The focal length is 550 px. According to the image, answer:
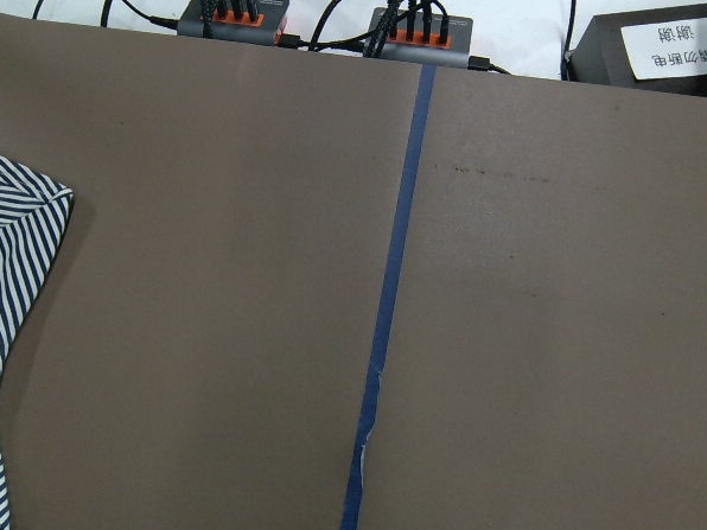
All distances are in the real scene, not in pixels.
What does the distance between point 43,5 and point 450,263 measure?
503 millimetres

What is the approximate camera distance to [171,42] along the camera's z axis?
41.7 cm

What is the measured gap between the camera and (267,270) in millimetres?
371

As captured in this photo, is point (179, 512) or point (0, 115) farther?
point (0, 115)

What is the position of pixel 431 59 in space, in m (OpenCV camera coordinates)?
(0.068, -0.181, 0.481)

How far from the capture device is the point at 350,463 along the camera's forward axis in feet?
1.112

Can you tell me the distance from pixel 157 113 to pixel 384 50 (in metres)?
0.210

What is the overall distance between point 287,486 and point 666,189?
1.032 feet

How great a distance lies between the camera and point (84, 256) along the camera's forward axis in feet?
1.254

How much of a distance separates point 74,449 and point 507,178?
0.336 meters

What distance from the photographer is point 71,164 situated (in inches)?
15.70

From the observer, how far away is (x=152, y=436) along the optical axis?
349 mm

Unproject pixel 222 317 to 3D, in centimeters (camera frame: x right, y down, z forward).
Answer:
(-8.7, 3.5, 36.5)

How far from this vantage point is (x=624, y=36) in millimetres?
435

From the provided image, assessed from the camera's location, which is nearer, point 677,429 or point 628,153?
point 677,429

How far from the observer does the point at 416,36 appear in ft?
1.592

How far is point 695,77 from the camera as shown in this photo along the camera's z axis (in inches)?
16.64

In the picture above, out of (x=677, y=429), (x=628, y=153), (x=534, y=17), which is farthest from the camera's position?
(x=534, y=17)

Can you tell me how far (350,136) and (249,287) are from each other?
0.128 meters

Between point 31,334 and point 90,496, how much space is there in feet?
0.376

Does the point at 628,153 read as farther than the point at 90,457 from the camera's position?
Yes

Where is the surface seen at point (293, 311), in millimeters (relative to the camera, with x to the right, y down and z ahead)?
(-40, 31, 363)

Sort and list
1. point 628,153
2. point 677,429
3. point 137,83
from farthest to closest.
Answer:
point 137,83 > point 628,153 > point 677,429
